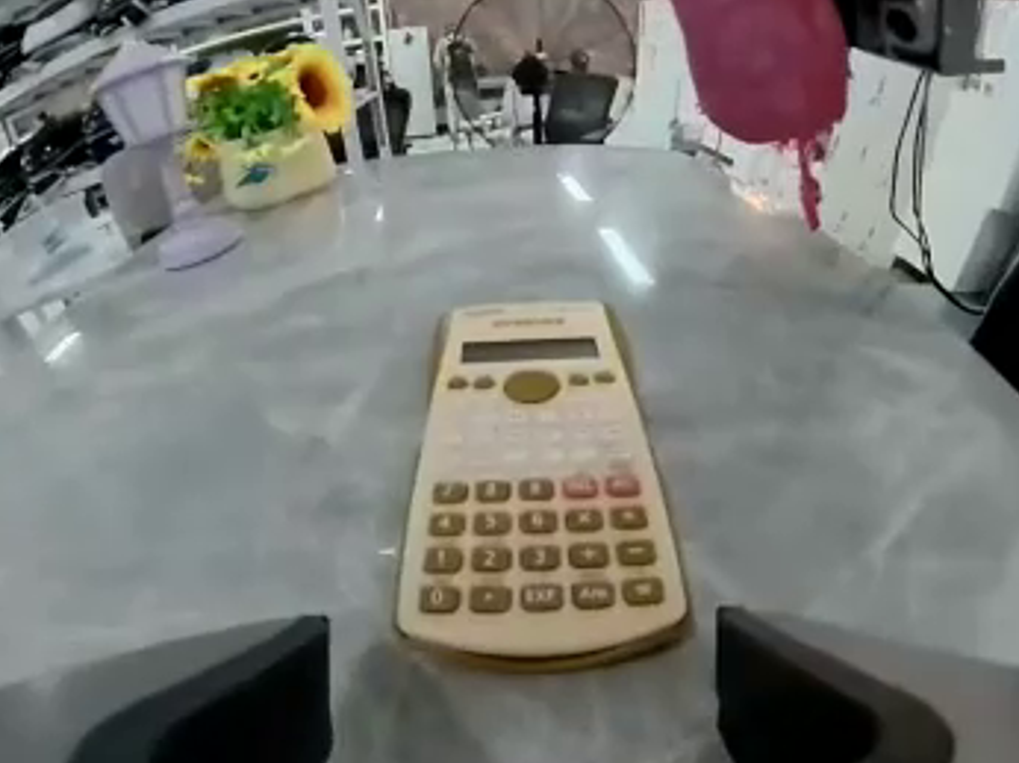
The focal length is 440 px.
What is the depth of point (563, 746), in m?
0.089
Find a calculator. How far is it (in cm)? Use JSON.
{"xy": [540, 558], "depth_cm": 10.8}
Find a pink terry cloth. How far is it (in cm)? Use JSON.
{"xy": [767, 51], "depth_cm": 13.3}
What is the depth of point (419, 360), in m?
0.204
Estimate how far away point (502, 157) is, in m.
0.529
